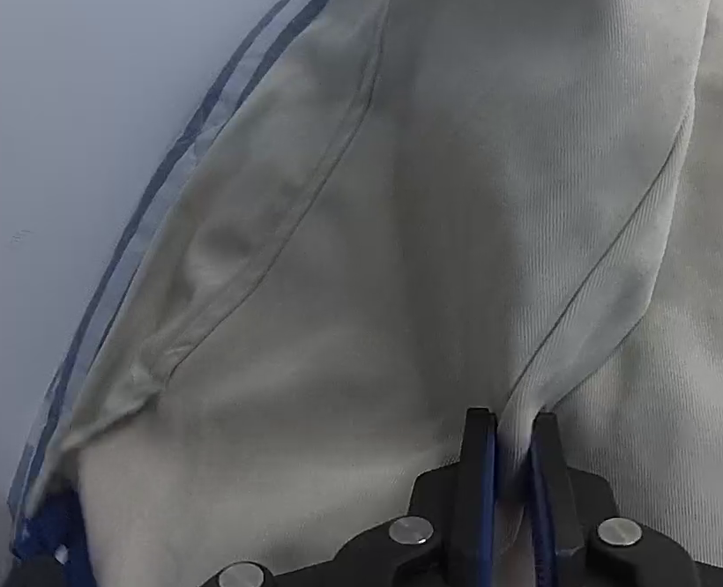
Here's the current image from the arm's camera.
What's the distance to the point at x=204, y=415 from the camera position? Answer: 16.3cm.
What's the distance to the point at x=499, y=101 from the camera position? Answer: 12.6cm.
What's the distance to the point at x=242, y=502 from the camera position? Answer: 14.4cm.
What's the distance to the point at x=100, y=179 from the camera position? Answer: 26.3cm.
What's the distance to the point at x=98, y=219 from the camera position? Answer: 27.2cm.
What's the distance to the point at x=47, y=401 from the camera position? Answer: 27.8cm.
